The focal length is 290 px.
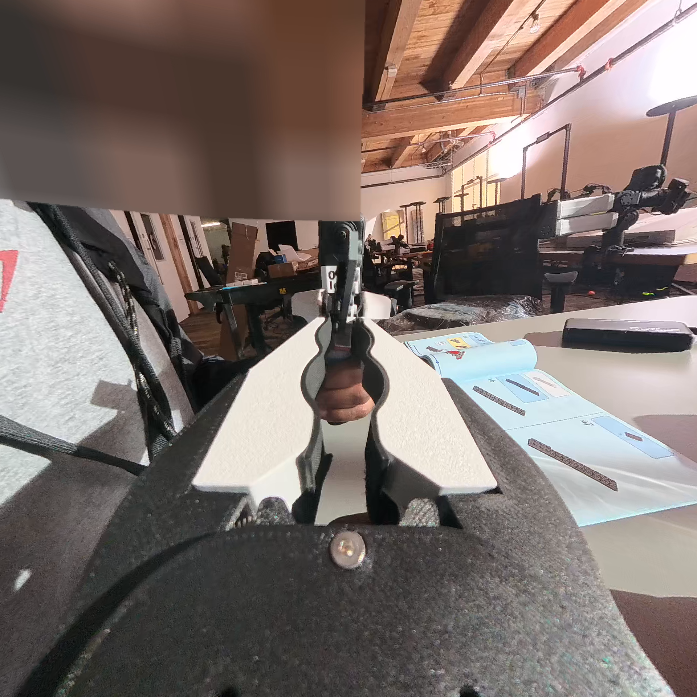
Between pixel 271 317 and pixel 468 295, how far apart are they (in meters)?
3.148

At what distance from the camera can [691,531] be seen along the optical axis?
0.566ft

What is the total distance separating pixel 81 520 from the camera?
139mm

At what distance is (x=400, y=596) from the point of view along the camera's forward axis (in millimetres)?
45

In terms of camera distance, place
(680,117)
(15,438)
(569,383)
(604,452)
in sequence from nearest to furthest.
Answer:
(15,438) → (604,452) → (569,383) → (680,117)

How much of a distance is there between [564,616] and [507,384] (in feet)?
1.119

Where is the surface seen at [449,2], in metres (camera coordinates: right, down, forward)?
(1.170, -3.986, 3.371)

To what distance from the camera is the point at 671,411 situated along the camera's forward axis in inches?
10.62

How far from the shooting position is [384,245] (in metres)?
4.168

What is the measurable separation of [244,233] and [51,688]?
2.727 meters

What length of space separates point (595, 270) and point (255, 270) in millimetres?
2407

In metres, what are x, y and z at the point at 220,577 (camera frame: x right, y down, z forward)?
(-0.020, 0.037, 0.047)

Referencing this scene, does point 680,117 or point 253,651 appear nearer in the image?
point 253,651

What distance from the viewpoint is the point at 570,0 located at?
11.823 feet

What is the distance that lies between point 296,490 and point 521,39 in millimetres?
6587

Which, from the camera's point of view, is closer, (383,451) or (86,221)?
(383,451)

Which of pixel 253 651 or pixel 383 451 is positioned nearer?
pixel 253 651

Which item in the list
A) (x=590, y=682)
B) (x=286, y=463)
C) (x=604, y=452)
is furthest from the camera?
(x=604, y=452)

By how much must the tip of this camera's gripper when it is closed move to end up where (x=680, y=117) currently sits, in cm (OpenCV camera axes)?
(354.6, -244.6, 296.6)

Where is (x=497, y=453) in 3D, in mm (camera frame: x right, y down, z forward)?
(37, 26, 72)

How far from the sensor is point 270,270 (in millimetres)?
2494

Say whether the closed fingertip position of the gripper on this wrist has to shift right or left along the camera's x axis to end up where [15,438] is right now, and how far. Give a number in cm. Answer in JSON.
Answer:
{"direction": "left", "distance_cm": 13.8}

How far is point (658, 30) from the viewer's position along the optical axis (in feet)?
10.279

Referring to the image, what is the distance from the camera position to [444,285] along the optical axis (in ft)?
4.709

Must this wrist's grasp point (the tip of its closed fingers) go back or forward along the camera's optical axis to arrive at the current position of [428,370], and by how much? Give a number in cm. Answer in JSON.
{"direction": "back", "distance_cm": 5.3}

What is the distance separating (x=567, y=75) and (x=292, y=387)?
7.041m

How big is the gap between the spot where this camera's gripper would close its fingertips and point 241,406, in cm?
8.2
